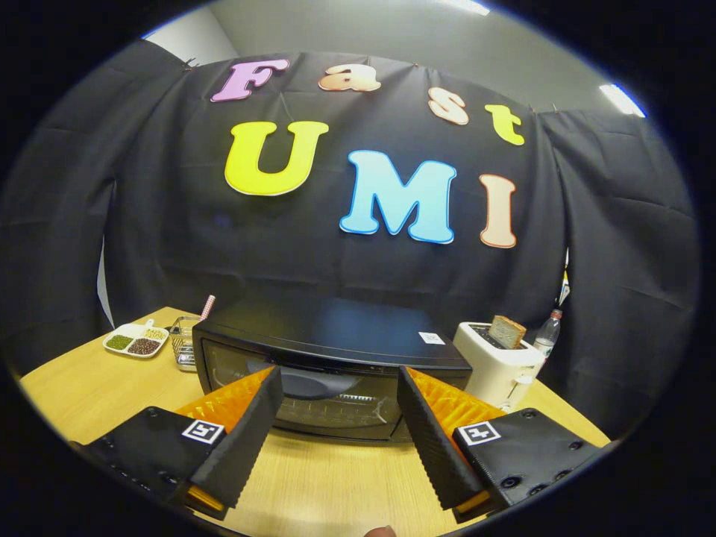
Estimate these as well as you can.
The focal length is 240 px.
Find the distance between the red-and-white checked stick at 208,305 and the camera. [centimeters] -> ~46.8 centimeters
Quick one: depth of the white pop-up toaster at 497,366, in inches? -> ~11.9 inches
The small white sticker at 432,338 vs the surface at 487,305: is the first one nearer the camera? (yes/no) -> Yes
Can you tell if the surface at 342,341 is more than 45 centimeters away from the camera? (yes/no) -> No
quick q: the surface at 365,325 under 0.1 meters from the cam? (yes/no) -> No
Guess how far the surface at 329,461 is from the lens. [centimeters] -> ~21.8 centimeters
